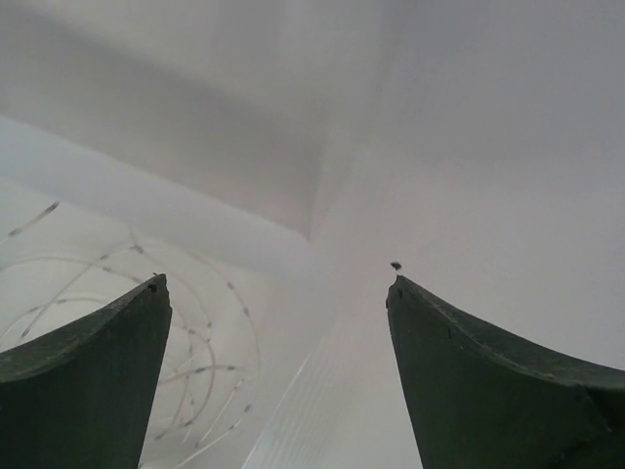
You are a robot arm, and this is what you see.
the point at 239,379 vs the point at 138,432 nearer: The point at 138,432
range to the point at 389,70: 180 mm
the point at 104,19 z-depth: 152 mm
